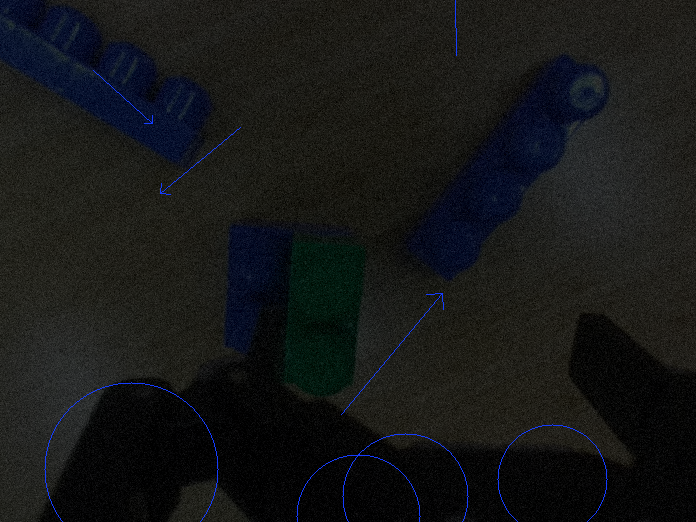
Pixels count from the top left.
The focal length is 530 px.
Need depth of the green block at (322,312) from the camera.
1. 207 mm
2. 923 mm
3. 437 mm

1

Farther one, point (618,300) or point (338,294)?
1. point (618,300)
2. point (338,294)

1

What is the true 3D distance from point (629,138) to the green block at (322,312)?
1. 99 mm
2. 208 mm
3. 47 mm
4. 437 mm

2

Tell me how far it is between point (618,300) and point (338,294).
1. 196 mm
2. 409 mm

1

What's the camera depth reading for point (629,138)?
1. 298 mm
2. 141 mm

1

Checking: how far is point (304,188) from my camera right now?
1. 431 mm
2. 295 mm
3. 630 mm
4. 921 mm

2

